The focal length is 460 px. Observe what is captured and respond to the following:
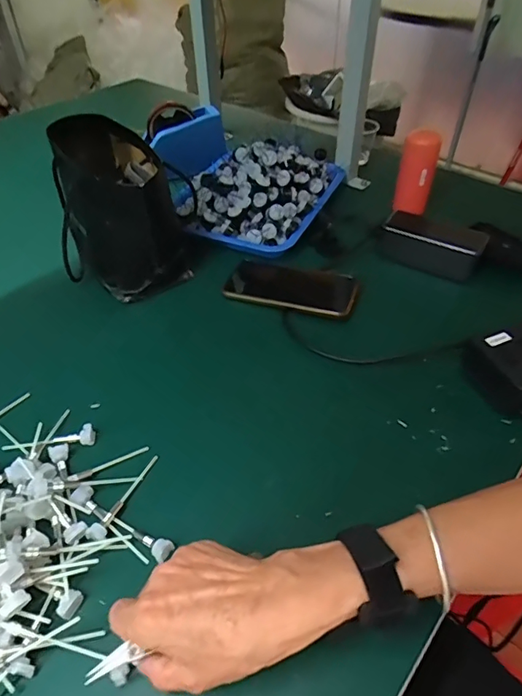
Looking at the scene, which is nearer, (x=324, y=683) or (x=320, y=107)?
(x=324, y=683)

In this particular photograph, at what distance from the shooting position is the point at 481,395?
0.476 m

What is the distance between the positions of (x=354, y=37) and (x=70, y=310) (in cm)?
55.3

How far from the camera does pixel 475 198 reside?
2.676 feet

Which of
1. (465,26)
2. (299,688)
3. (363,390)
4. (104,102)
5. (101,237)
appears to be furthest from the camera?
(465,26)

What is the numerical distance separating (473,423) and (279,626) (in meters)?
0.290

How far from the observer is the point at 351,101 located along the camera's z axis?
741 mm

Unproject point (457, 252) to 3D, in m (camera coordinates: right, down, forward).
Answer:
(0.254, -0.123, 0.595)

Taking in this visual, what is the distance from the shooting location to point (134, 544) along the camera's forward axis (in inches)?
14.67

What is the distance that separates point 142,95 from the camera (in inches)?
49.47

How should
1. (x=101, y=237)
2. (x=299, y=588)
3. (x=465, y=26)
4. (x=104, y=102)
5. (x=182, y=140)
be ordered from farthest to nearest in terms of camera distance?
(x=465, y=26), (x=104, y=102), (x=182, y=140), (x=101, y=237), (x=299, y=588)

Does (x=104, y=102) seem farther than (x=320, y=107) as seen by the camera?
No

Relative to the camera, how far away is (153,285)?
0.601 metres

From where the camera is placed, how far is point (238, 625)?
0.858 feet

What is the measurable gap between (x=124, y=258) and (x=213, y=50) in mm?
553

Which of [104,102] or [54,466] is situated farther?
[104,102]

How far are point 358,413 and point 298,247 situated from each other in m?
0.288

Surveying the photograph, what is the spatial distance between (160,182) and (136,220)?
50mm

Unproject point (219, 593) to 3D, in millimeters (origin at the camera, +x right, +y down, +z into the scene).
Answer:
(-25, 146, 275)

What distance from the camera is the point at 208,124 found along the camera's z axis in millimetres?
827

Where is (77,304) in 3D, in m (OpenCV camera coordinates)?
(-0.237, -0.056, 0.594)

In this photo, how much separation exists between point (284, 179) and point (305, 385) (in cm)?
33.9

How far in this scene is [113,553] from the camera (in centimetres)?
37.1
